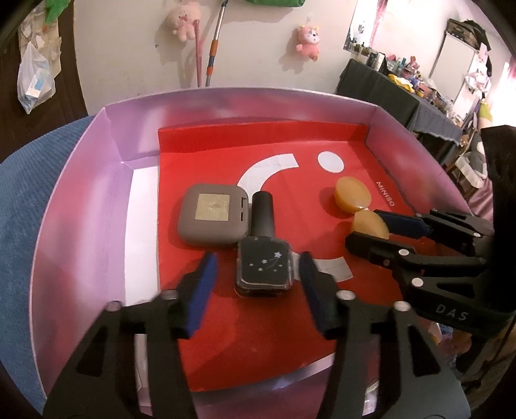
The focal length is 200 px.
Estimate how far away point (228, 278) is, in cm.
12.3
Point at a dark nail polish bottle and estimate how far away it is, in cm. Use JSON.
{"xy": [264, 264], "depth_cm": 11.2}
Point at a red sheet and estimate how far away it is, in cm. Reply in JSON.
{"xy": [248, 341], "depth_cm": 9.9}
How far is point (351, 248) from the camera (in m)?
0.139
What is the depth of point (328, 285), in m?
0.084
